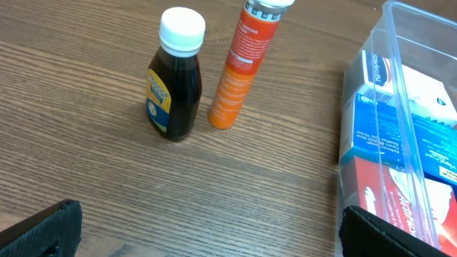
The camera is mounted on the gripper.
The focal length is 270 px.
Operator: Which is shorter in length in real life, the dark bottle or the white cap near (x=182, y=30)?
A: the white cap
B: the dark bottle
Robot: A
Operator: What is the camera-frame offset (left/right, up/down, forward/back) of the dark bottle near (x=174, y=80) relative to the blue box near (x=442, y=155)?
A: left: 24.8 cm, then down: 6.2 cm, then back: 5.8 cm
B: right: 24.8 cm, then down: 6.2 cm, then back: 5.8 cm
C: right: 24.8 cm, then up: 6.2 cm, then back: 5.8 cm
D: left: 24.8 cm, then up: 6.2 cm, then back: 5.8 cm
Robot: D
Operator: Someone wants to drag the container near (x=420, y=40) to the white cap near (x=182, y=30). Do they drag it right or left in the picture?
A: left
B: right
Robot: A
